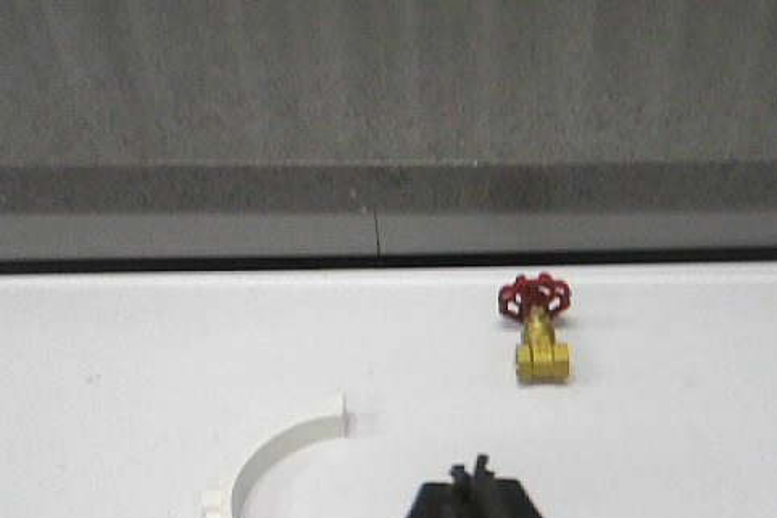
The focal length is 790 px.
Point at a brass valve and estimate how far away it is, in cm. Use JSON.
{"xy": [531, 302], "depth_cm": 54.6}
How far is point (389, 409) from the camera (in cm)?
50.9
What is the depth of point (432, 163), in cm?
55.5
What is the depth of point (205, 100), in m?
0.572
